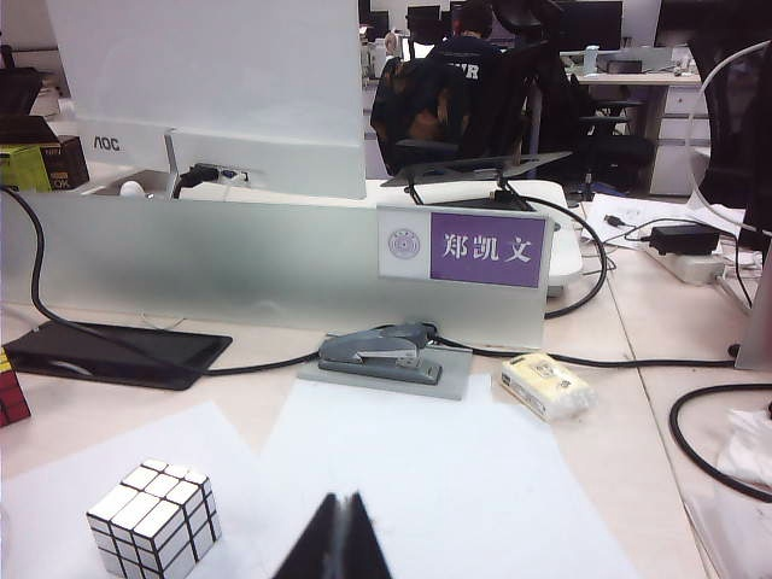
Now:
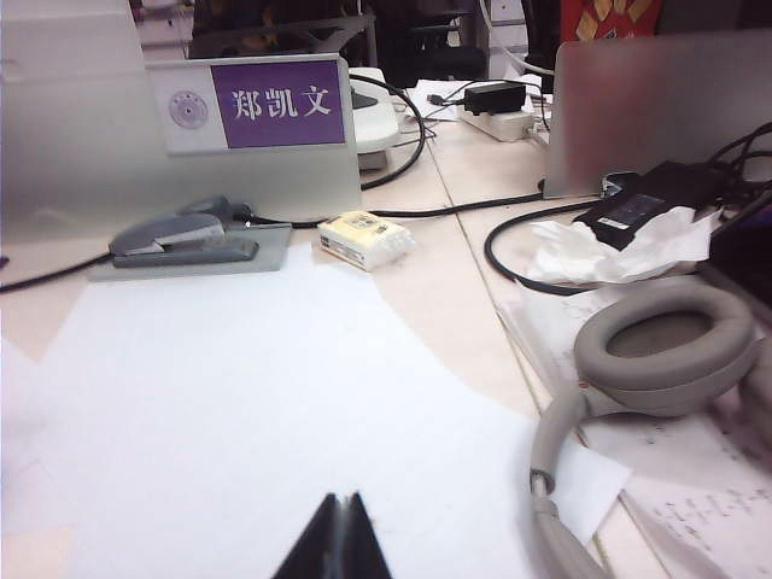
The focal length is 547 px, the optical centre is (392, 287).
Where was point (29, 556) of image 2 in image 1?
out of view
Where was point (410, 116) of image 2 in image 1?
[588, 239]
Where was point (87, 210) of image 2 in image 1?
[300, 307]
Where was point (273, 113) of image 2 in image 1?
[476, 255]
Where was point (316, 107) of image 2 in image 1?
[517, 255]
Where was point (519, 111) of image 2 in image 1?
[708, 256]
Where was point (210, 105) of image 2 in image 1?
[423, 242]
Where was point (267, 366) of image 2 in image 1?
[453, 513]
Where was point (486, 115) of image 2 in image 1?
[673, 255]
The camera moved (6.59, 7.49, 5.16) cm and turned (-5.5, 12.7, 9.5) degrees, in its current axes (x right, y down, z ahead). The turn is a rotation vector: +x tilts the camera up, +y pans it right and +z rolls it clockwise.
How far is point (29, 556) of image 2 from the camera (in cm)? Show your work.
In image 1: out of view, so can't triangulate
Depth by eye ≈ 27.8 cm
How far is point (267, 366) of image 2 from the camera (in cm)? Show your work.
In image 1: (453, 513)
Lens distortion: small
Corrected for the turn = (453, 513) rotated by (5.5, -12.7, -9.5) degrees = (363, 450)
Disparity in x = 363 - 267 = 96 px
Pixels from centre = 363 - 392 = -29 px
Depth = (focal length × move right - pixels from centre × move ahead) / disparity = (547 × 6.59 - (-29) × 5.16) / 96 = (3604.73 - (-149.64)) / 96 = 3754.37 / 96 = 39.1 cm
